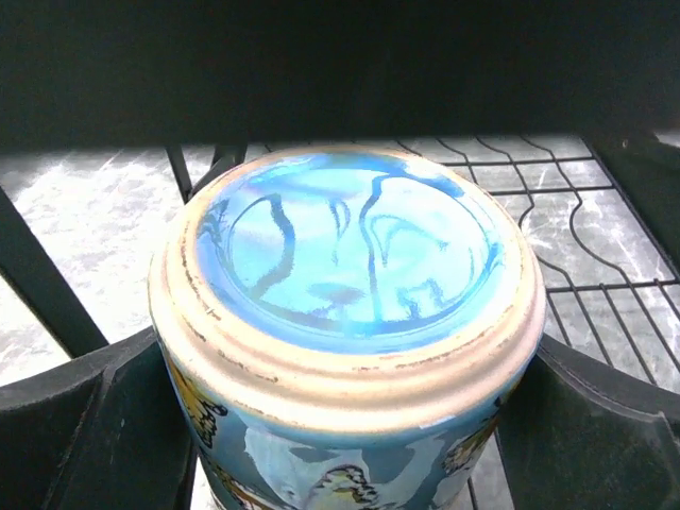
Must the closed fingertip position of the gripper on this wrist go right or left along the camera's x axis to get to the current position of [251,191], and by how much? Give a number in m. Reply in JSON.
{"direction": "left", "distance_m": 0.023}

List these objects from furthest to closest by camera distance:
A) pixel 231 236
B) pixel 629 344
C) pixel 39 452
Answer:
pixel 629 344 → pixel 231 236 → pixel 39 452

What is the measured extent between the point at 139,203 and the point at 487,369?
0.339 meters

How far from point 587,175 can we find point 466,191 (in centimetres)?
28.8

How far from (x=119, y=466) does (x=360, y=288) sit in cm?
5.8

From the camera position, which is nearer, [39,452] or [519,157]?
[39,452]

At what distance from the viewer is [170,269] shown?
0.089m

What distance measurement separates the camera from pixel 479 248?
0.097 m

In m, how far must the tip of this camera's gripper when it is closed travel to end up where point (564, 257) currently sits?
0.208

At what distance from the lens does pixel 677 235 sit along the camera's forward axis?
0.871ft

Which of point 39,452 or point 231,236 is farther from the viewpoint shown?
point 231,236

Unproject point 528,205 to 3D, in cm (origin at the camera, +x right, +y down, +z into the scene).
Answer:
(13.7, -3.6, 32.7)

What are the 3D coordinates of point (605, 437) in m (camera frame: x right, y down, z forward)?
(0.040, 0.027, 0.066)

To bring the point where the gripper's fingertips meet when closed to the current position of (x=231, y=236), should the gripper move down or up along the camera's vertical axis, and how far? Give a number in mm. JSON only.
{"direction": "up", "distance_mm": 22}

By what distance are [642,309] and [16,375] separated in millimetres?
367

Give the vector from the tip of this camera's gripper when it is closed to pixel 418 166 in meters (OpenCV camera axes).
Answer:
(0.017, -0.041, -0.033)

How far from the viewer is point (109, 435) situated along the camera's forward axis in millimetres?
88

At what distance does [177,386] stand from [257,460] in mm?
21

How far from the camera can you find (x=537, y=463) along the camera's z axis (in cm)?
9.4

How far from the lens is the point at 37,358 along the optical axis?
0.273 metres

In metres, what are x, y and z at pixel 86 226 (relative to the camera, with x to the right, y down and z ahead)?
(-0.184, -0.021, 0.345)

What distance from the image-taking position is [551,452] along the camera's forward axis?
0.087 metres

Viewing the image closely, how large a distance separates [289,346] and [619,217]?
1.041 ft

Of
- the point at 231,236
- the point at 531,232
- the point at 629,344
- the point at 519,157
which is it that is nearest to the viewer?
the point at 231,236

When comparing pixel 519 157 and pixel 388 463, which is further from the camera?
pixel 519 157

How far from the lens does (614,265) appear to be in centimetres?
28.9

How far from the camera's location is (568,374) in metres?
0.084
